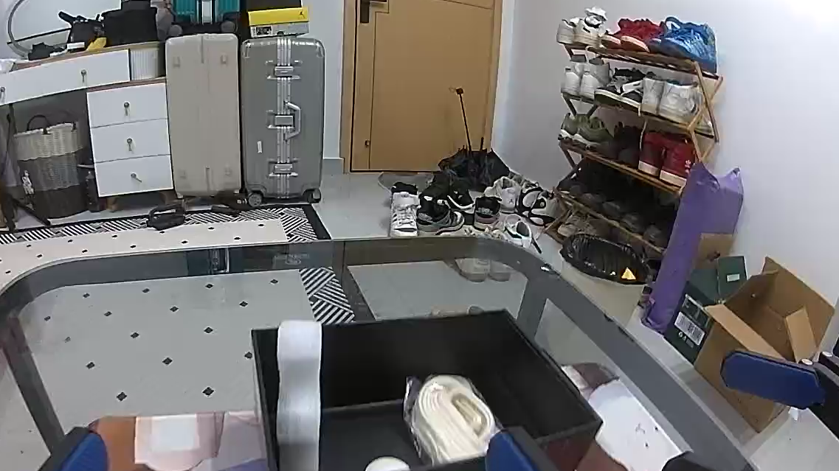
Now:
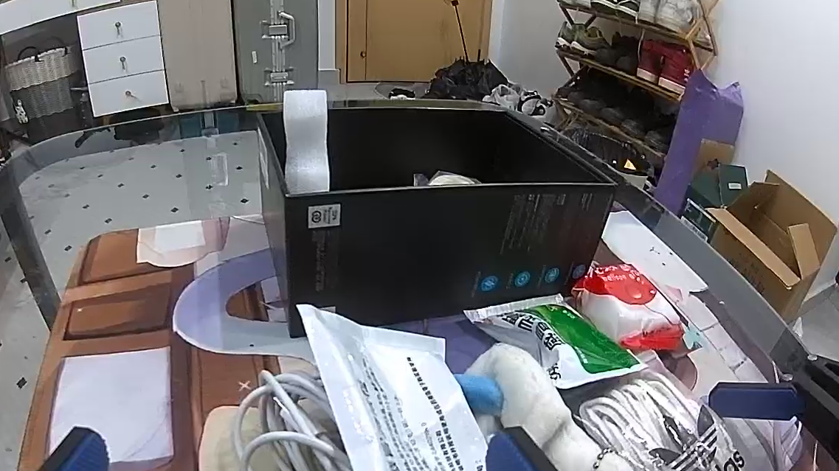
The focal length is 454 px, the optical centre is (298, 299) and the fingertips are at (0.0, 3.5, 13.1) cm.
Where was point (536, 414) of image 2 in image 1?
out of view
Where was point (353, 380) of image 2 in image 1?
out of view
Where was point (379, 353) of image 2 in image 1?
out of view
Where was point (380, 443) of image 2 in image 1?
out of view
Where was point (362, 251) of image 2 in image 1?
out of view
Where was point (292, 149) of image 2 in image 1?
[285, 386]
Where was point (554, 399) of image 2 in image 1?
out of view
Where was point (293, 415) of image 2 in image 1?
out of view
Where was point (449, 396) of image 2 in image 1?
out of view
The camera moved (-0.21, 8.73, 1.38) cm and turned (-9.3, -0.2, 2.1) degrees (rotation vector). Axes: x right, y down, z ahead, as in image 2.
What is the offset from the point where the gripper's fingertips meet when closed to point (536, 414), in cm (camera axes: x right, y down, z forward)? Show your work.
Same point in image 1: out of view, so can't triangulate
Estimated depth ≈ 13.6 cm
Right of the camera ≈ 8.1 cm
Down from the camera ≈ 3.9 cm
From the fingertips = (right, down, depth) - fingertips = (8.1, 3.9, 13.6) - (0.0, 3.5, 13.1) = (8.1, 0.4, 0.5) cm
Between the fingers? no
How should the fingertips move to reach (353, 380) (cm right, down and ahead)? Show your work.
Same point in image 1: out of view, so can't triangulate
Estimated depth ≈ 13.6 cm
Right of the camera = (x - centre x) × depth / focal length = (353 - 298) × 13.6 / 454 = 1.6 cm
Down from the camera = (y - centre y) × depth / focal length = (380 - 299) × 13.6 / 454 = 2.4 cm
From the fingertips = (right, down, depth) - fingertips = (1.6, 2.4, 13.6) - (0.0, 3.5, 13.1) = (1.6, -1.1, 0.5) cm
Between the fingers? maybe
